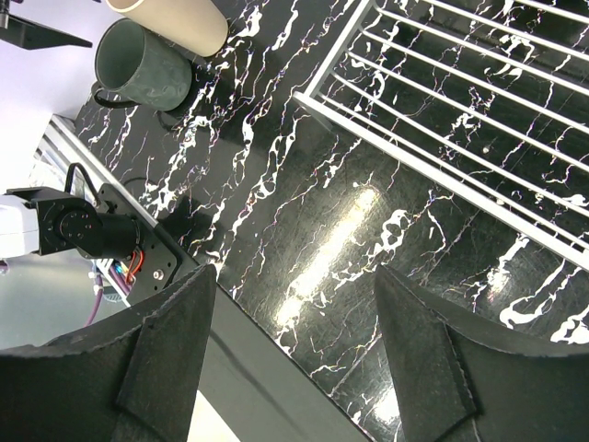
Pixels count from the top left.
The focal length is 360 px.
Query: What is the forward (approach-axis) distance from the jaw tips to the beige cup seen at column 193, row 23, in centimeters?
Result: 37.3
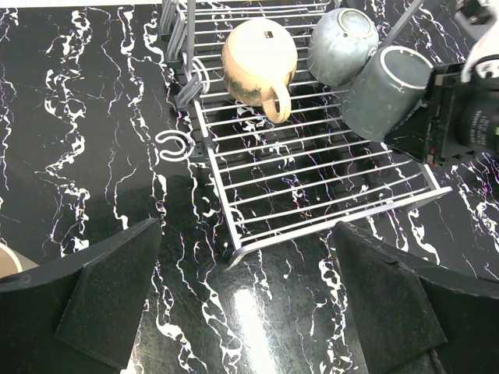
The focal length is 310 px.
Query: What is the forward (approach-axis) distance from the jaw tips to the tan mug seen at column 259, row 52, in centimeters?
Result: 28.4
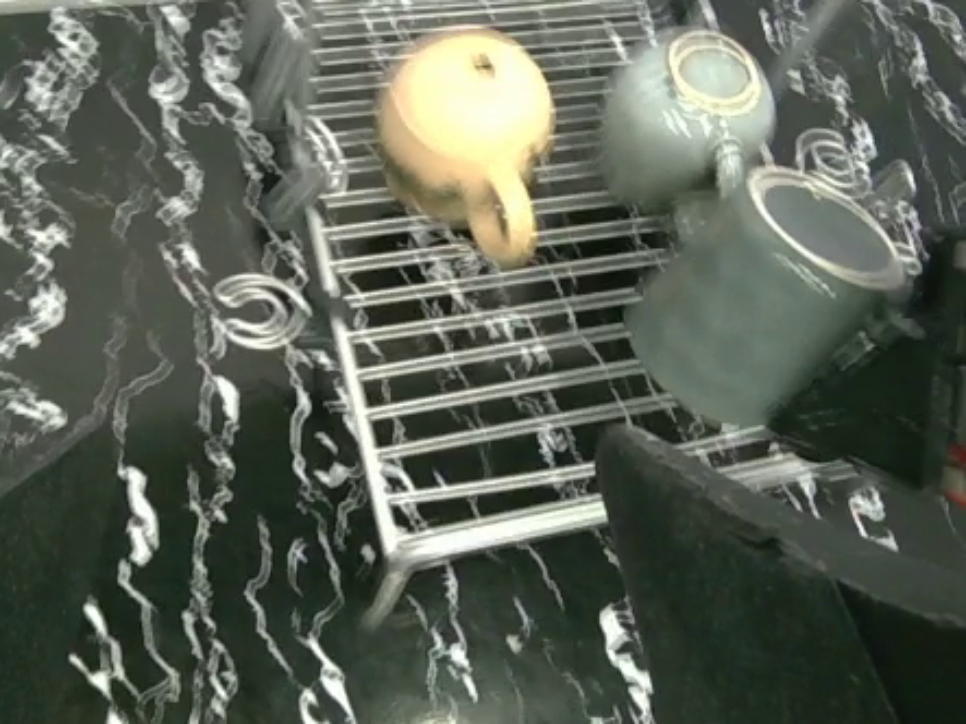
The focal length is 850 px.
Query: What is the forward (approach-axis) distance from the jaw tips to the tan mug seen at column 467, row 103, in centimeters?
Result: 30.4
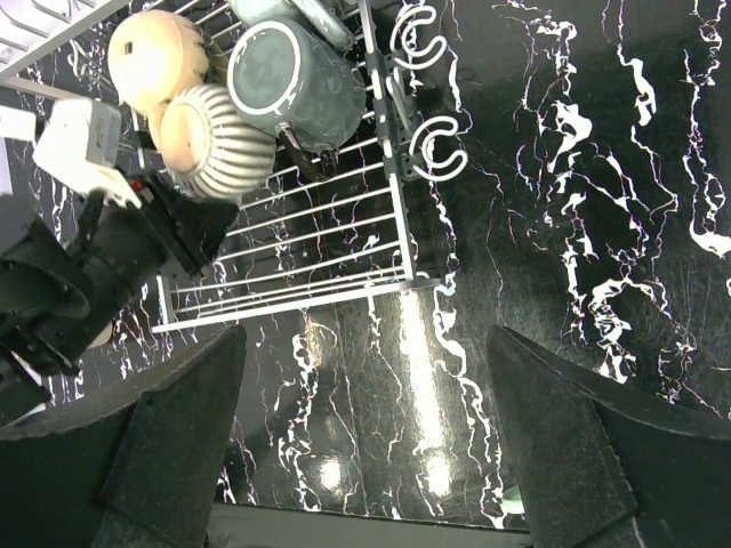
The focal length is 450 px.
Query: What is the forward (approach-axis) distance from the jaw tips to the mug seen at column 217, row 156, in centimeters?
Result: 24.3
